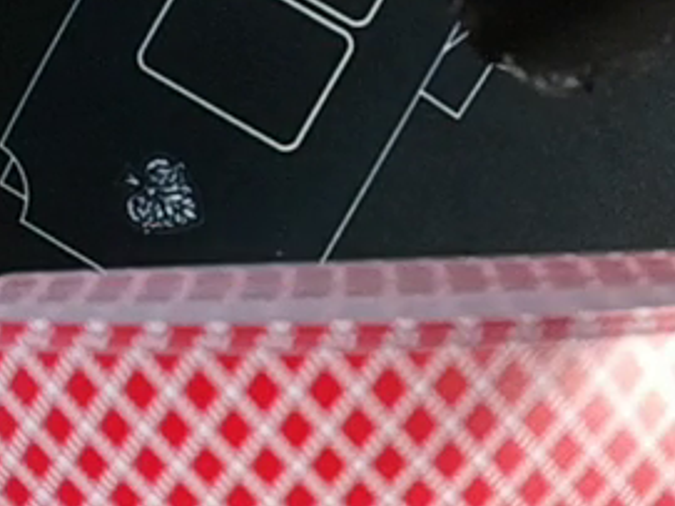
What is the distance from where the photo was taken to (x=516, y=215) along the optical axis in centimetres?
21.3

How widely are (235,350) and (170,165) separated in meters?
0.163

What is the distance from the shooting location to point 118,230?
20.9 cm

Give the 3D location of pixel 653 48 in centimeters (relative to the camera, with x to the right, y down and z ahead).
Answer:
(2.9, -1.8, 7.0)

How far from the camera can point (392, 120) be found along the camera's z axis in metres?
0.207

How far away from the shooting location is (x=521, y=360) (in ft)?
0.164

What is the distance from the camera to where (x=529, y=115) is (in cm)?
20.9

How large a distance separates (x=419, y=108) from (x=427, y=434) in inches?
6.43

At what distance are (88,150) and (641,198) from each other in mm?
145

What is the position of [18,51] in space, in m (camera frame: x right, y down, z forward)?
(-0.081, -0.050, 0.199)

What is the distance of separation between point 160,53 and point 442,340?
0.168m

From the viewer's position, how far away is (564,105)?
0.209m

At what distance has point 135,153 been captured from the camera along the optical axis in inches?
8.08

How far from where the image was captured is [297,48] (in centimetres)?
20.3

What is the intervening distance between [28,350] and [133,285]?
0.035ft

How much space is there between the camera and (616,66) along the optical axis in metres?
0.072

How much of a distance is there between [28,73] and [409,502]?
0.180m

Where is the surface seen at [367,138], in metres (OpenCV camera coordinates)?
(0.007, -0.028, 0.208)
